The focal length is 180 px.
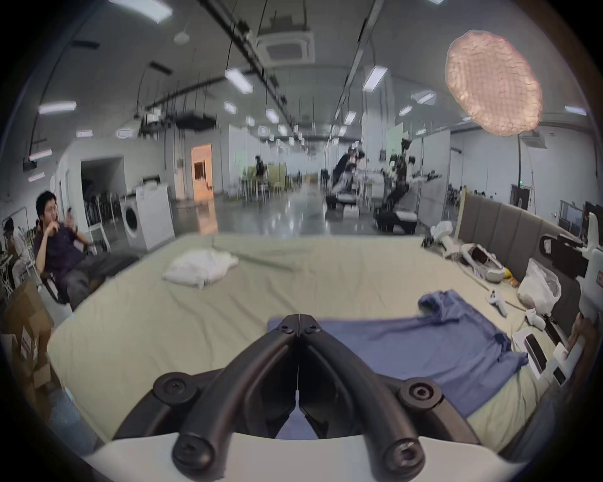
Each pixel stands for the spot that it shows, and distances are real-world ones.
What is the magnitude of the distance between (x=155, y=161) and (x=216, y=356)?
768.9 centimetres

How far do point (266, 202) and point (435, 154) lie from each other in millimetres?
4307

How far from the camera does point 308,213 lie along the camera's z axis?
12.209 feet

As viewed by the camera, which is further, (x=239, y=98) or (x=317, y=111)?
(x=317, y=111)

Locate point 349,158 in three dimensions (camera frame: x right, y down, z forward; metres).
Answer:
(1.082, -1.884, 3.669)

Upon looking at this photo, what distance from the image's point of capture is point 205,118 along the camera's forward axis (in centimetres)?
484.2

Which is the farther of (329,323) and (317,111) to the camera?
(317,111)

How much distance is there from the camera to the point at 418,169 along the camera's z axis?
2.937 metres

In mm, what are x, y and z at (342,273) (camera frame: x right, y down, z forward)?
(152, 118, 645)

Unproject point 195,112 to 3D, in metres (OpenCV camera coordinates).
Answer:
(-3.632, -4.414, 4.299)

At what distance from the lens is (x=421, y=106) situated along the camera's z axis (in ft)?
15.356

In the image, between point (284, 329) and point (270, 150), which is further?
point (270, 150)

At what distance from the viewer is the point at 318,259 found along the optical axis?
0.744 m

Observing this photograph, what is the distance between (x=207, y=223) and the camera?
318.5 centimetres

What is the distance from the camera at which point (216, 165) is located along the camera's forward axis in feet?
20.001

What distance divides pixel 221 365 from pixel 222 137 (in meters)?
7.514

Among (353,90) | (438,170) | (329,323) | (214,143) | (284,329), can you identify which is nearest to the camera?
(284,329)

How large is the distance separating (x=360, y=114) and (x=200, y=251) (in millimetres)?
7290

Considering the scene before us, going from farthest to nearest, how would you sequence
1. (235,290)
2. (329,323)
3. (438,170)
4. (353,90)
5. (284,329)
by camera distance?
(353,90) > (438,170) > (235,290) > (329,323) > (284,329)

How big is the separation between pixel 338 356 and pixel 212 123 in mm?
7863

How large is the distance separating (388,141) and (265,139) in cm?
478.4

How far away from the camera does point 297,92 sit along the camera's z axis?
17.483 feet

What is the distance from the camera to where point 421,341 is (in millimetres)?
325
